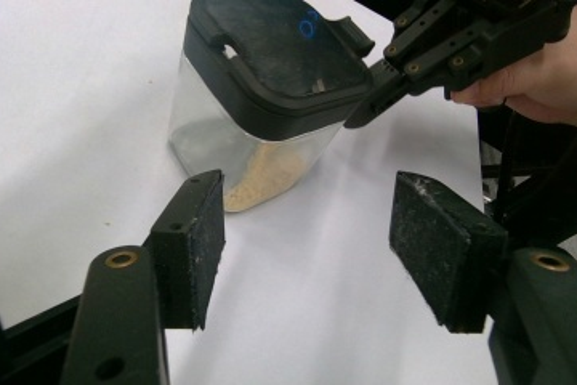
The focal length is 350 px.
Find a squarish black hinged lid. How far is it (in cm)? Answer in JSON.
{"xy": [274, 58], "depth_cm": 14.3}
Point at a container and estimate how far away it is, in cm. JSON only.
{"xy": [274, 82], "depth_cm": 13.6}
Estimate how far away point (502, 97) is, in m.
0.22
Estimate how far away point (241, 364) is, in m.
0.16
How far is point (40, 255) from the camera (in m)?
0.15
